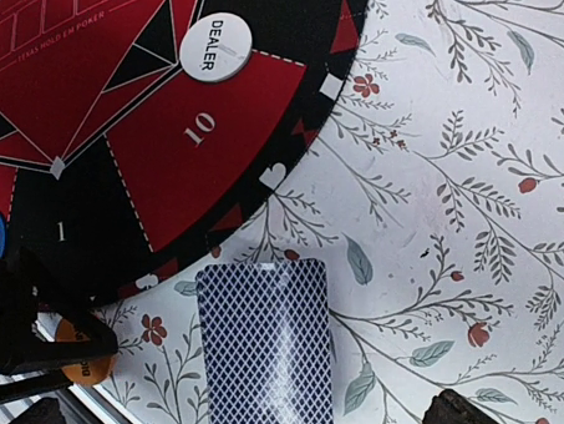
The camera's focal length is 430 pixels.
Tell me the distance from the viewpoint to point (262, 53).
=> 236 millimetres
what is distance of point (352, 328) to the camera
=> 210 millimetres
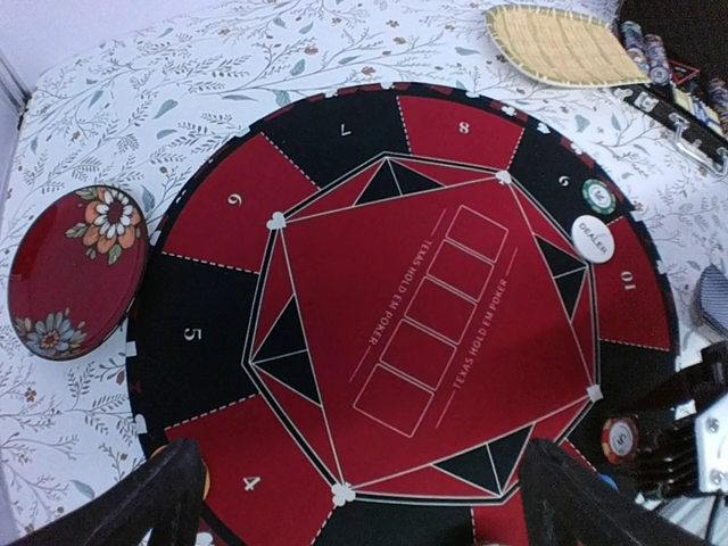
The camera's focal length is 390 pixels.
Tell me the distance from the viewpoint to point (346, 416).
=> 248 millimetres
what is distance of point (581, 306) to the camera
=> 285 millimetres
